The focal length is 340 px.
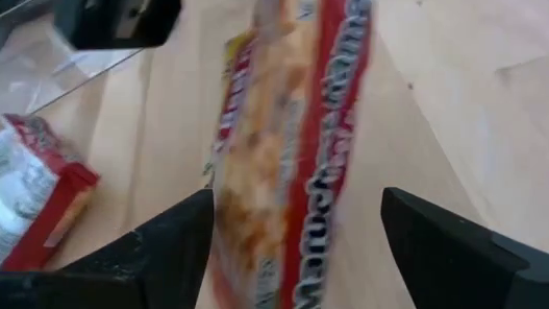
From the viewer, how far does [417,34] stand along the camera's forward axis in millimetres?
226

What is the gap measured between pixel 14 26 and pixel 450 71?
0.53 meters

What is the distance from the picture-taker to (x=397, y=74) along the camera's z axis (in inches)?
8.35

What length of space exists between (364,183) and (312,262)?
9.7 cm

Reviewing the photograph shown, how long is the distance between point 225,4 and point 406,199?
28.4cm

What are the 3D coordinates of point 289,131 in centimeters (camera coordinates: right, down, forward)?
(0.4, -0.6, 8.9)

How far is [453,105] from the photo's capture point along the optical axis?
189 mm

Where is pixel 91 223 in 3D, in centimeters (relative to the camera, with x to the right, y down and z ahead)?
(-11.7, 4.4, 21.2)

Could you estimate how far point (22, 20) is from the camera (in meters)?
0.44

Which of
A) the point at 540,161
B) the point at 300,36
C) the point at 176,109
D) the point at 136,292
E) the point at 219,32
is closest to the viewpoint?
the point at 136,292

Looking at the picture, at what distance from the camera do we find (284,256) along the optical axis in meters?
0.09

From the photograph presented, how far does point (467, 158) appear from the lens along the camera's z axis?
0.17 meters

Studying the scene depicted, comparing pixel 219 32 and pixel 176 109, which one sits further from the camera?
pixel 219 32

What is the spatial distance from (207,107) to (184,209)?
0.17m

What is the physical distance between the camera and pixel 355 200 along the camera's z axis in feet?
0.57

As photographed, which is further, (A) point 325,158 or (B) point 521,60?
(B) point 521,60

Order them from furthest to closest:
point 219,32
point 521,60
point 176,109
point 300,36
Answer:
point 219,32 > point 176,109 > point 521,60 > point 300,36

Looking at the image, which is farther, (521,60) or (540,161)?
(521,60)

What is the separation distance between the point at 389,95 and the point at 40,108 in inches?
11.92

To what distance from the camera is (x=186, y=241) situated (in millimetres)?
80

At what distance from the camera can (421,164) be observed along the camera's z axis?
6.90 inches

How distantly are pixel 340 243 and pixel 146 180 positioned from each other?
13.1 cm

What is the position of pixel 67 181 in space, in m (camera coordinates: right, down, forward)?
(-0.123, 0.016, 0.196)
